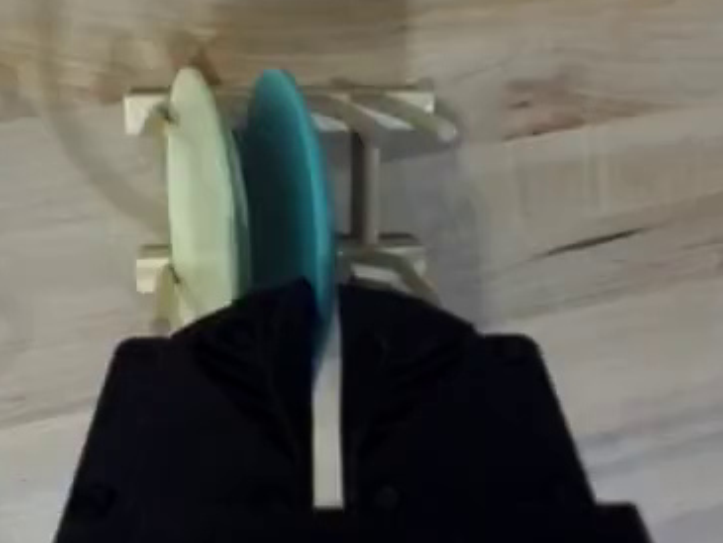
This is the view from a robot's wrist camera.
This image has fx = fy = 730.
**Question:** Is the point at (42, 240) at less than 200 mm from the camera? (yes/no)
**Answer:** No

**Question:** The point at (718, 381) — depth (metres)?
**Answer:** 0.403 m

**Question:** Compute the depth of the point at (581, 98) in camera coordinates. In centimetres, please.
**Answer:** 33.0 cm

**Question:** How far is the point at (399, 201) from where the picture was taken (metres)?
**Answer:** 0.328 m

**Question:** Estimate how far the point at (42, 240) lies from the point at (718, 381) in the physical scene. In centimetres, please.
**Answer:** 34.9 cm

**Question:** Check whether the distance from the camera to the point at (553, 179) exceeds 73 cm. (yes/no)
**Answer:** No

